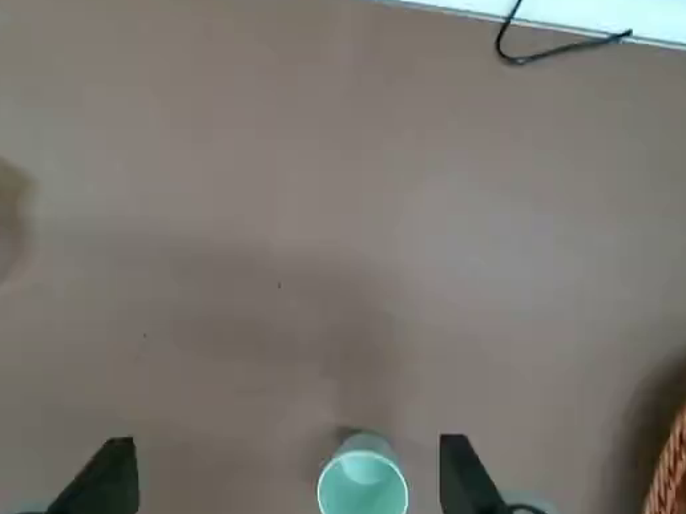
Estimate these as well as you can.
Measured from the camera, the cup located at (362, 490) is 51.1 cm away.
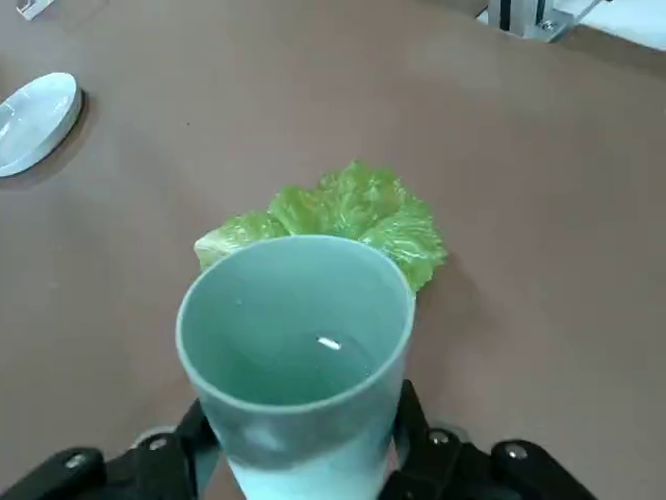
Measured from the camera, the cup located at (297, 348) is 15.2 cm away.
